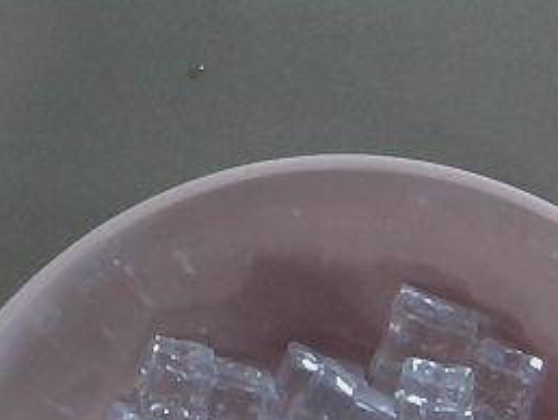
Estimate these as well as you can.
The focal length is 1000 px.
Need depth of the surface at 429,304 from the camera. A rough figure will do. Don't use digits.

Eleven inches.

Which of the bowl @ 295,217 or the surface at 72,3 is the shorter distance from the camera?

The bowl @ 295,217.

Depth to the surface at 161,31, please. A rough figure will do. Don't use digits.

Thirteen inches.

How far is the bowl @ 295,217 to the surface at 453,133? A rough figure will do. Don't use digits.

Four inches.

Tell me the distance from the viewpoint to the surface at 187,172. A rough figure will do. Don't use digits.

Thirteen inches.

